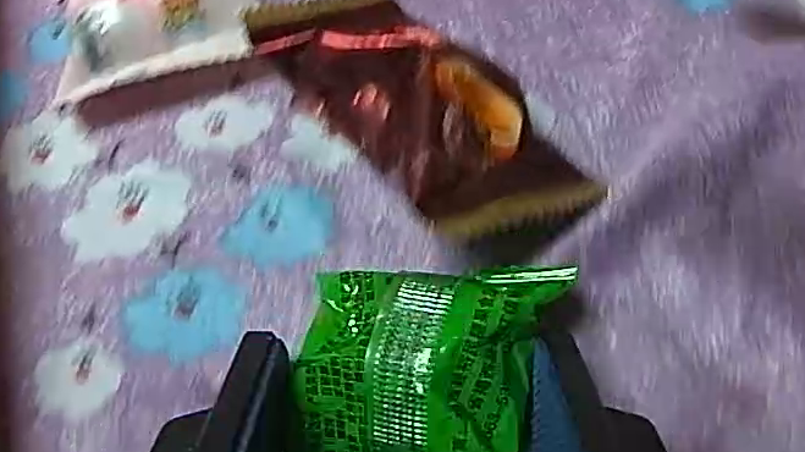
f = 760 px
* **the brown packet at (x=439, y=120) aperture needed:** 1.2 inches
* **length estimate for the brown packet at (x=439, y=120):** 2.6 inches
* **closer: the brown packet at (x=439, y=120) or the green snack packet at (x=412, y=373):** The green snack packet
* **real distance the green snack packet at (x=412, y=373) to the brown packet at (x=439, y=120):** 2.2 inches
